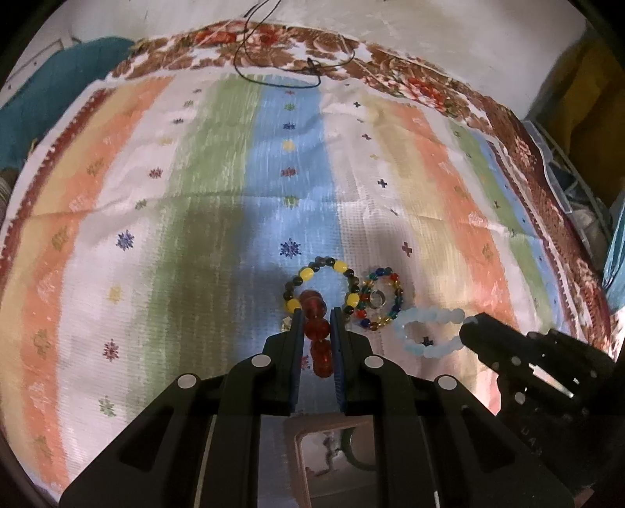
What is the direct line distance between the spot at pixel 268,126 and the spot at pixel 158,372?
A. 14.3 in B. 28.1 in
A
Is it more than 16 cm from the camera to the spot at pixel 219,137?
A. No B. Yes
B
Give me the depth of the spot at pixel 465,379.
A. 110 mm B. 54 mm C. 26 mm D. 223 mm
D
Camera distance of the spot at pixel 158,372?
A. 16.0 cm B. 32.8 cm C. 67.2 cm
A
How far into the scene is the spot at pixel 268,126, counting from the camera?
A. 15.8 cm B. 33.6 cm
B
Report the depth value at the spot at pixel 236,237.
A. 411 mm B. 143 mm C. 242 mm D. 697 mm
C
